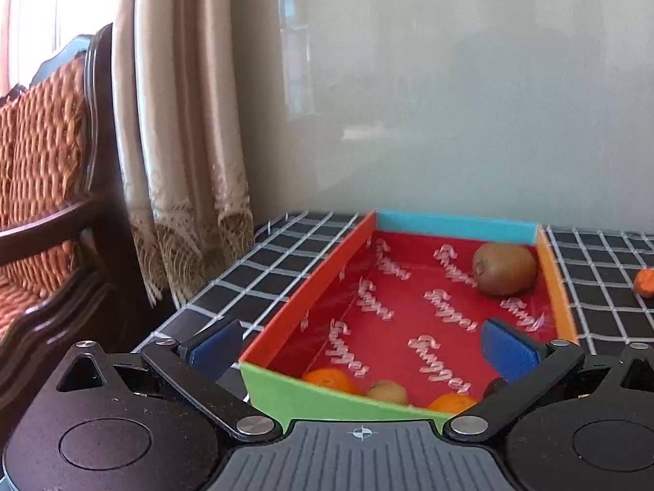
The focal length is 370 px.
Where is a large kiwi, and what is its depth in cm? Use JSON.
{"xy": [505, 269], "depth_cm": 29.4}
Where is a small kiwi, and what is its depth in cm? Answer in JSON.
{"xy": [387, 392], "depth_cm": 18.8}
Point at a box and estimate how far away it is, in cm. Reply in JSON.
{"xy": [309, 315], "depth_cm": 24.2}
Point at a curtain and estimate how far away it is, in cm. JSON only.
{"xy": [183, 115], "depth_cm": 49.3}
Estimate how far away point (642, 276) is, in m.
0.288
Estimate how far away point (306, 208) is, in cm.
61.9
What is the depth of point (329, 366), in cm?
24.1
